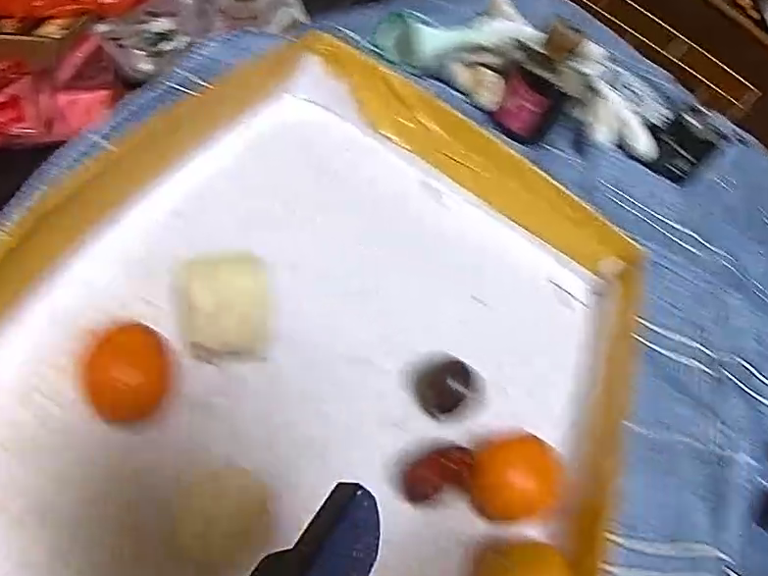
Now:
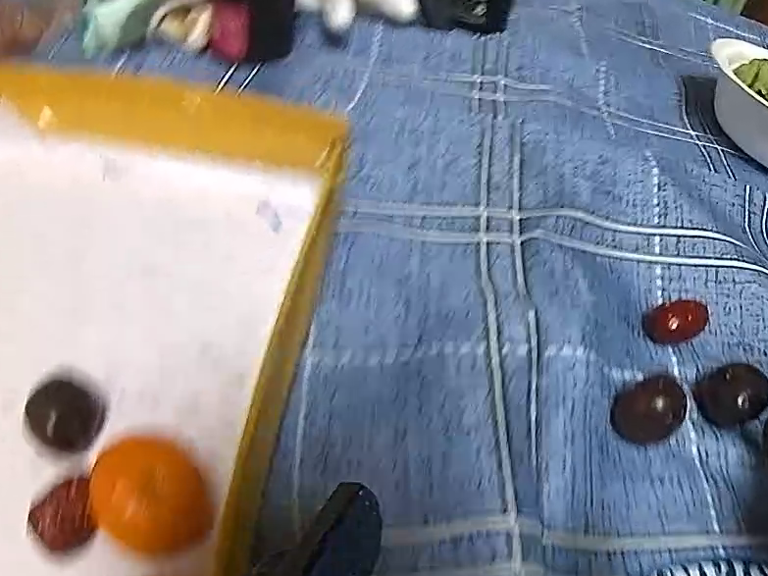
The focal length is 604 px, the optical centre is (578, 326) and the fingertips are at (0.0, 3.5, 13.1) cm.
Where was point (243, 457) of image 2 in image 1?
[590, 477]
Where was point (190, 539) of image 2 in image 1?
[549, 519]
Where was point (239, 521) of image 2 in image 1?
[595, 520]
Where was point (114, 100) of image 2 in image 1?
[458, 139]
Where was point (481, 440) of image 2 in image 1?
[698, 499]
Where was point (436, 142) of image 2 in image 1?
[661, 275]
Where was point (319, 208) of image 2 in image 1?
[611, 307]
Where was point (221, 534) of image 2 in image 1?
[575, 525]
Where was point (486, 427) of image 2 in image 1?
[701, 492]
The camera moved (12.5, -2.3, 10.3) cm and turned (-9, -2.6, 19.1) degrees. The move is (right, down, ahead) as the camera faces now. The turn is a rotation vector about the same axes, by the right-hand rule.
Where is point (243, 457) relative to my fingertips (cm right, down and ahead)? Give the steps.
Same point in image 1: (590, 477)
Lens distortion: too large to triangulate
Depth by eye ≈ 13.8 cm
Right of the camera ≈ -8.8 cm
Down from the camera ≈ 3.4 cm
Offset = (right, down, depth) - fingertips = (-8.8, 3.4, 13.8) - (0.0, 3.5, 13.1) = (-8.8, -0.1, 0.7) cm
Would the fingertips close on that exact spot? no
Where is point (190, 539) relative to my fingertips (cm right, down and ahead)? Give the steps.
Same point in image 1: (549, 519)
Lens distortion: too large to triangulate
Depth by eye ≈ 13.5 cm
Right of the camera ≈ -10.8 cm
Down from the camera ≈ 5.9 cm
Offset = (right, down, depth) - fingertips = (-10.8, 5.9, 13.5) - (0.0, 3.5, 13.1) = (-10.8, 2.4, 0.4) cm
Would the fingertips close on that exact spot? no
